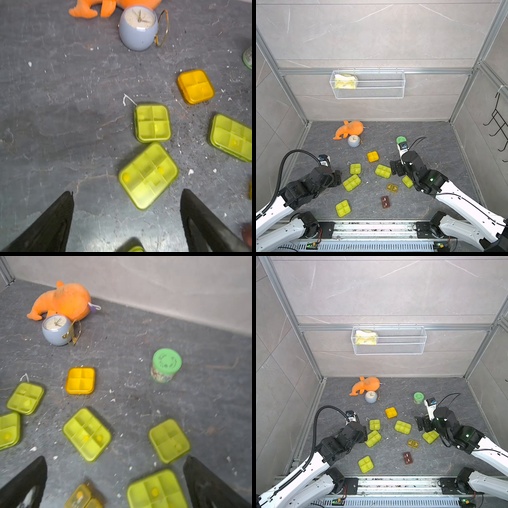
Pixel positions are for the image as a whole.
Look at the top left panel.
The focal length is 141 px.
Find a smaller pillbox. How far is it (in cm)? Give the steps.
Position in the image: (153, 123)
Edge pixels: (150, 103), (154, 141)
Span in pixels = sqrt((154 - 150)^2 + (141 - 103)^2) = 38 px
Actual span ≈ 6.8 cm
Depth = focal length * actual span / span in pixels = 141 * 6.8 / 38 = 25.2 cm
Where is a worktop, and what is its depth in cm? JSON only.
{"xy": [13, 109], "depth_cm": 25.1}
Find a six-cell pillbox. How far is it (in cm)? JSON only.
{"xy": [148, 175], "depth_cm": 23.2}
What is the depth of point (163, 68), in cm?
33.0
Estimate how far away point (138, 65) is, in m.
0.325
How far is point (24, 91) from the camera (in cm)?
26.5
